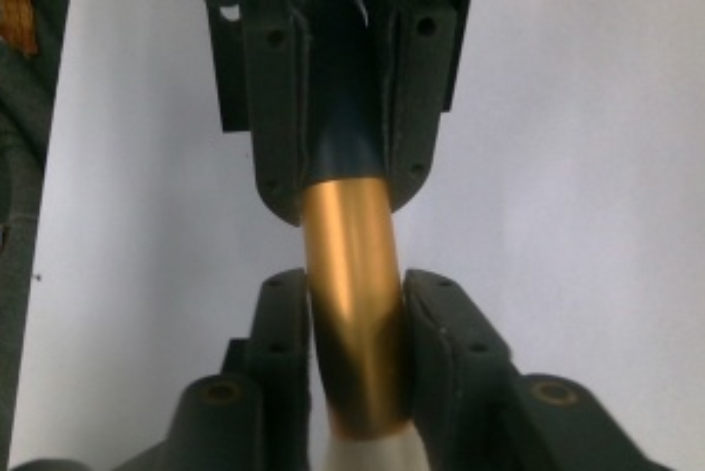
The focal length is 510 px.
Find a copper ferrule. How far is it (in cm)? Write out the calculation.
Location: (354, 277)
Opposite edges: (342, 182), (373, 437)
Span in pixels = sqrt((373 - 342)**2 + (437 - 182)**2) = 257 px
Real span ~ 4.1 cm
Depth = focal length * real span / span in pixels = 510 * 4.1 / 257 = 8.1 cm
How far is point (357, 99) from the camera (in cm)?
8.2
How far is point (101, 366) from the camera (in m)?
0.154
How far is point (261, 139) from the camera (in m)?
0.081
